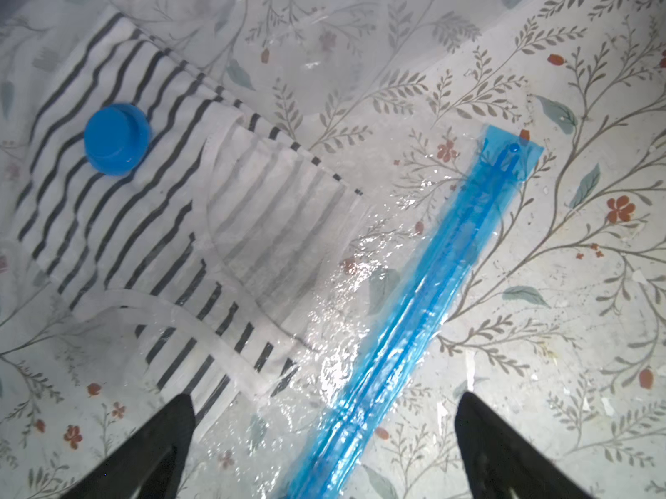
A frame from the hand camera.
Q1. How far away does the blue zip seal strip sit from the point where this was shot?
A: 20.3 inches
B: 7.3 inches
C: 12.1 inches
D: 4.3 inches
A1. B

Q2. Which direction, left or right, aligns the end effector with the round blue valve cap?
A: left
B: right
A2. A

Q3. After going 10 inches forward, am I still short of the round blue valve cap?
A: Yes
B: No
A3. B

